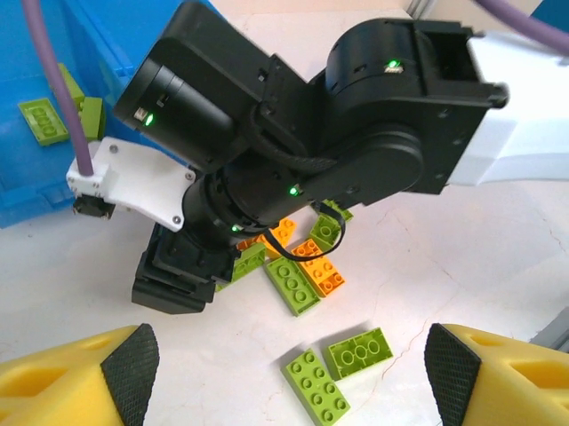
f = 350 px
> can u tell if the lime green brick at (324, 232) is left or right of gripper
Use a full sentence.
The lateral correction needed for the lime green brick at (324, 232) is to the right.
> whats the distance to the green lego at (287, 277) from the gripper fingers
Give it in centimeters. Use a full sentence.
From the fingertips, the distance to the green lego at (287, 277) comes to 28.8 cm.
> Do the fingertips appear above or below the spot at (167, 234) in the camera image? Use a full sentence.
The fingertips appear below the spot at (167, 234) in the camera image.
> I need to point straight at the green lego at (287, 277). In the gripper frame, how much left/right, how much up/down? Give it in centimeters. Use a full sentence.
To line the gripper up with the green lego at (287, 277) in its own frame, it should move 0.1 cm to the left and 15.6 cm down.
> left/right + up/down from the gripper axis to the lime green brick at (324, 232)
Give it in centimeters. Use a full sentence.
The sideways and vertical offset from the gripper's axis to the lime green brick at (324, 232) is 4.4 cm to the right and 13.2 cm down.
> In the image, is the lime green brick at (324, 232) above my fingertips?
Yes.
